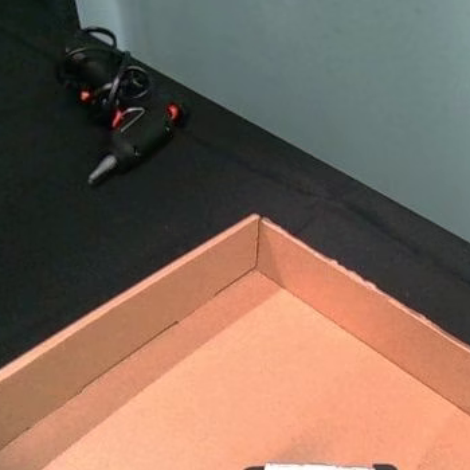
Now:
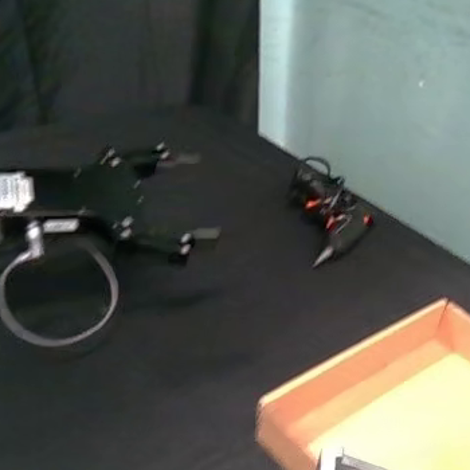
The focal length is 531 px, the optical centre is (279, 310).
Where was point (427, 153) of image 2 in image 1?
[282, 29]
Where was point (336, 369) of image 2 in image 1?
[69, 348]
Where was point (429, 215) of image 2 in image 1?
[295, 109]
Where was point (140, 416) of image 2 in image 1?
out of view
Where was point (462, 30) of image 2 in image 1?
out of view
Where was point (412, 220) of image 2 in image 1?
[278, 118]
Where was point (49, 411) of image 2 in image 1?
out of view
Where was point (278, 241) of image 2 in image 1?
[45, 153]
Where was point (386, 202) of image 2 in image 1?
[246, 98]
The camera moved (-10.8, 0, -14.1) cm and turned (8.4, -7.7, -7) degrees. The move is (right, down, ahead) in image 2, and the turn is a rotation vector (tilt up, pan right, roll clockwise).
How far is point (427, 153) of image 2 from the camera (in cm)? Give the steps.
Match in image 1: (282, 29)
Lens distortion: small
With the camera's turn undone = (282, 29) rotated by (-8.4, 7.7, 7) degrees = (379, 126)
Shift in x = 379 − 427 = -48 px
Pixels from centre = 379 − 279 = 100 px
Depth = (focal length × move right − pixels from centre × move ahead) / shift = (531 × (-10.8) − 100 × (-14.1)) / (-48) = (-5734.8 − (-1410)) / (-48) = -4324.8 / (-48) = 90.1 cm
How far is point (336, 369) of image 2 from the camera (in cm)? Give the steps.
Match in image 1: (69, 348)
Lens distortion: small
With the camera's turn undone = (69, 348) rotated by (-8.4, 7.7, 7) degrees = (137, 403)
Shift in x = 137 − 336 = -199 px
Pixels from centre = 137 − 279 = -142 px
Depth = (focal length × move right − pixels from centre × move ahead) / shift = (531 × (-10.8) − (-142) × (-14.1)) / (-199) = (-5734.8 − 2002.2) / (-199) = -7737 / (-199) = 38.9 cm
